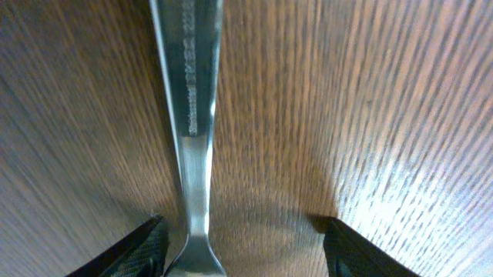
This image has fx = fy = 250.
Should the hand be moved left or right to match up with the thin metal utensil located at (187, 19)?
left

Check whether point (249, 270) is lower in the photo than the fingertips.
yes

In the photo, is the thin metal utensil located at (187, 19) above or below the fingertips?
above

